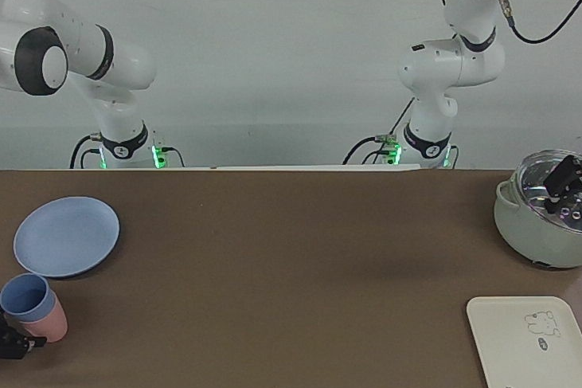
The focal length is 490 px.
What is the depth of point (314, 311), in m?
1.014
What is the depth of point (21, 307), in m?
0.940
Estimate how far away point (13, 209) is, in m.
1.152
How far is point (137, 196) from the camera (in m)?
1.188
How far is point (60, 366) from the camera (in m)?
0.927
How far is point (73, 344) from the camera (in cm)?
95.5
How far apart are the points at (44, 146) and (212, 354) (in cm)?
141.3
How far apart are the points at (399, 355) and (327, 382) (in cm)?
15.3
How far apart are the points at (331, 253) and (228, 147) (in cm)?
103.5
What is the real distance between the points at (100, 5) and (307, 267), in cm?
108.7
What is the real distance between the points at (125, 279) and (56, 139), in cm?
113.7
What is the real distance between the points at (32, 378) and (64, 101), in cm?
121.0
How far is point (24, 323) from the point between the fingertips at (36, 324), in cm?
7.4
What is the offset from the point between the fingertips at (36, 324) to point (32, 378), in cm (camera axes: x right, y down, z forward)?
0.1, 9.9, -1.7
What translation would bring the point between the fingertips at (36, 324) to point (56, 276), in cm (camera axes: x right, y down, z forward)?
-1.0, -9.0, 10.9
